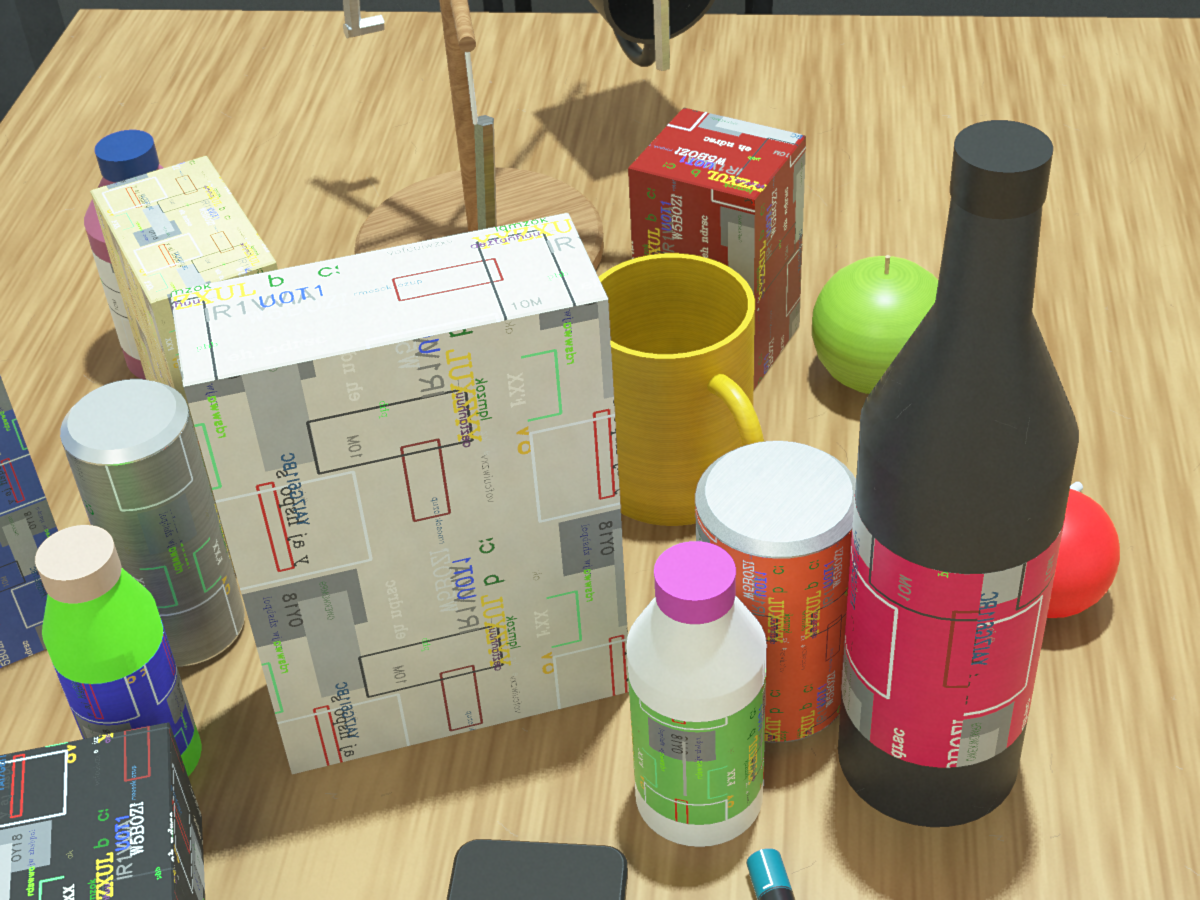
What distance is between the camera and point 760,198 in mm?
832

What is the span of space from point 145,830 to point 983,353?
1.159ft

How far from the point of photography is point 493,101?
3.755ft

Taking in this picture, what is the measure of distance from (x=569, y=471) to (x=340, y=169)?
49.2cm

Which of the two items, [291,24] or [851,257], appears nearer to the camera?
[851,257]

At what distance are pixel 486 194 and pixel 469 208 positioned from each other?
0.600 ft

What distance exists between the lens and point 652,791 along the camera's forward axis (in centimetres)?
68.7

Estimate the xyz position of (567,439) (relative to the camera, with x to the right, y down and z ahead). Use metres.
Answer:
(-0.012, -0.004, 0.653)

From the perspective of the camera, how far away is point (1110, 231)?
1.000 metres

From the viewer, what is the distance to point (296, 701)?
70.7cm

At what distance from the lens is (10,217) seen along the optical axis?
1.070m

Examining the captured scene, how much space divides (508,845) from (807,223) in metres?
0.470

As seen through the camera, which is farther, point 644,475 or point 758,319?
point 758,319

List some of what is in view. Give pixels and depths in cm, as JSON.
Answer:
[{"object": "box", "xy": [728, 211], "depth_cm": 83.8}, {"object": "can", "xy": [787, 569], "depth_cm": 65.9}]

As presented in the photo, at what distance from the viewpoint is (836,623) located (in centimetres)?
69.3

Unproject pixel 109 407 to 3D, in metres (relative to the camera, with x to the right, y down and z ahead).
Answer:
(-0.206, -0.018, 0.716)

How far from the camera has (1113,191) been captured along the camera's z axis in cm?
103.0
